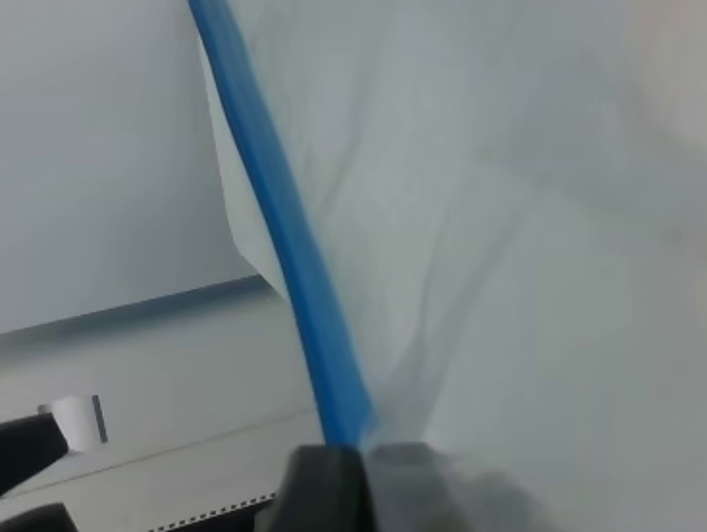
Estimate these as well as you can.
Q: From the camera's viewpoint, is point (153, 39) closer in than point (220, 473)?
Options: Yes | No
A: Yes
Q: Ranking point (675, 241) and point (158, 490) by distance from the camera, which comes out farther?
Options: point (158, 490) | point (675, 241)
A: point (158, 490)
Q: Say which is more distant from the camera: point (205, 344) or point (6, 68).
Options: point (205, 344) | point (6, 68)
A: point (205, 344)
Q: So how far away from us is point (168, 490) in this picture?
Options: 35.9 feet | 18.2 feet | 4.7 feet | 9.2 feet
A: 4.7 feet
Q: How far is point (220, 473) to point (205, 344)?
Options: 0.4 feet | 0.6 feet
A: 0.6 feet
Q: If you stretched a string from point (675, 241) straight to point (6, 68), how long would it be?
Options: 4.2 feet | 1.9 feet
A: 1.9 feet
